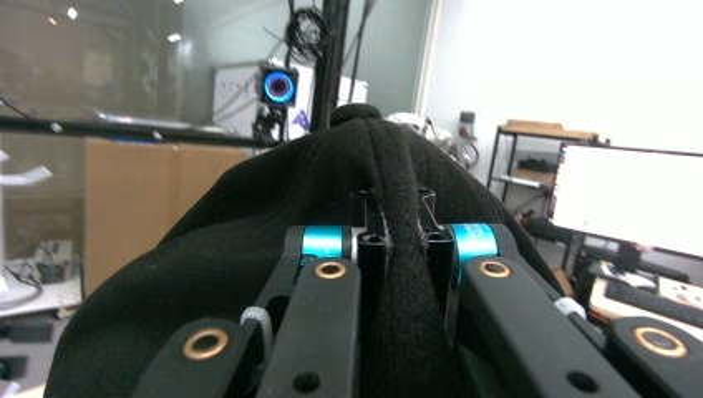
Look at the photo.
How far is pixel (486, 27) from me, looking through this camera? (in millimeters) 3218 millimeters.
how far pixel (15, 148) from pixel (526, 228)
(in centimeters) 336 centimeters.
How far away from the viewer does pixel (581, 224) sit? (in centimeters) 144 centimeters.
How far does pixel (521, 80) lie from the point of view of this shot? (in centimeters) 299 centimeters.
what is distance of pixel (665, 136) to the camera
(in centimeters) 232 centimeters.
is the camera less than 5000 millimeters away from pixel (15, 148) Yes.
